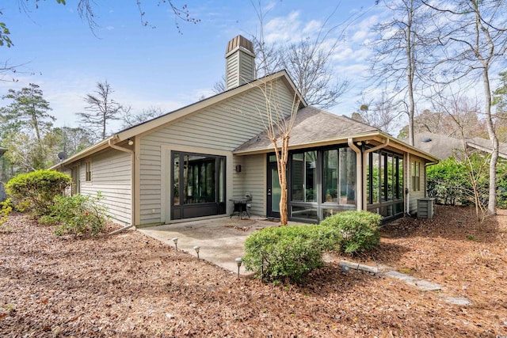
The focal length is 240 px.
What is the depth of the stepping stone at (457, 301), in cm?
277.1
